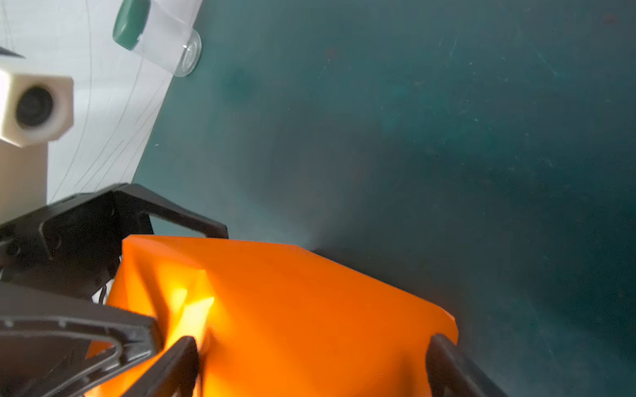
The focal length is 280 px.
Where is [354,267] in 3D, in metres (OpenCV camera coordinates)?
(0.028, 0.049, 0.212)

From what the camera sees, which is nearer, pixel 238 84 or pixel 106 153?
pixel 238 84

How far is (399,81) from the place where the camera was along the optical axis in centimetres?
22.2

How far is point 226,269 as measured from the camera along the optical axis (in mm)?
115

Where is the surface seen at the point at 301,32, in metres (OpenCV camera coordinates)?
(-0.020, -0.179, 0.312)

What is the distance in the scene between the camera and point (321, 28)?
29.3 centimetres

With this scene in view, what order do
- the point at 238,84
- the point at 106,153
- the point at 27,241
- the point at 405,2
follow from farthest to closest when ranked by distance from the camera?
the point at 106,153
the point at 238,84
the point at 405,2
the point at 27,241

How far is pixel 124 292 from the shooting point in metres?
0.12

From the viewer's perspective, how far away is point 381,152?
219mm

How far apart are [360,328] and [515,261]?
0.352 ft

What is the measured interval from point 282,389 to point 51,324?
97 mm

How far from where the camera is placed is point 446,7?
0.21 m

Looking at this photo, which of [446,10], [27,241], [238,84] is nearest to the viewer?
[27,241]

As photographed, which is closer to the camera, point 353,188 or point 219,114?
point 353,188

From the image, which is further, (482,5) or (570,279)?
(482,5)

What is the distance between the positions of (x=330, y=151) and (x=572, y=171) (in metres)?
0.16

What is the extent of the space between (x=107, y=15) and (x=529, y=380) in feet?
2.30

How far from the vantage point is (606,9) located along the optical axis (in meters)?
0.15

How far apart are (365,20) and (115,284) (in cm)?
27.2

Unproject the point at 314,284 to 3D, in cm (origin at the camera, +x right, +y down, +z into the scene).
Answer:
(-0.2, 3.8, 13.2)

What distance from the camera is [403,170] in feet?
0.67

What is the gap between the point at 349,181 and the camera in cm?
23.1

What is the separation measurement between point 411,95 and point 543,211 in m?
0.11
